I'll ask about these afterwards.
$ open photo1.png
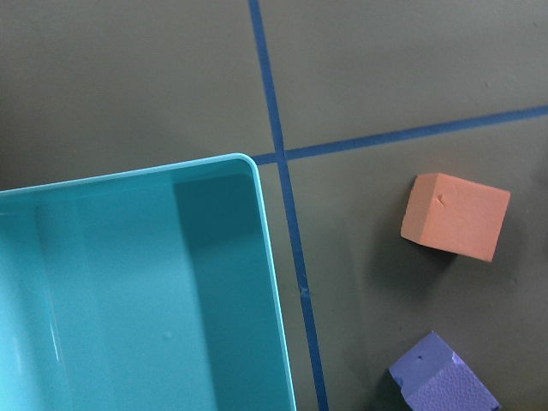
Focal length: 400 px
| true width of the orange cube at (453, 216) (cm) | 8.2 |
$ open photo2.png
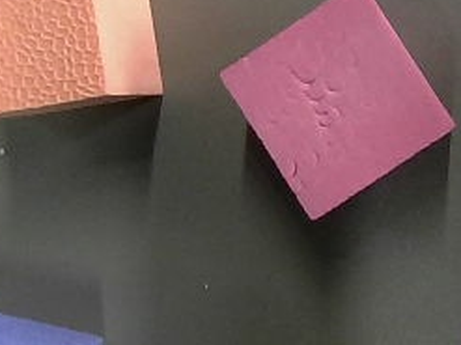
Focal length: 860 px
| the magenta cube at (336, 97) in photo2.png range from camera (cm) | 29.7 |
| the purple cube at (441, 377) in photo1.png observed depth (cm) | 34.4 |
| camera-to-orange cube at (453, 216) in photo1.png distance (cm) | 33.5 |
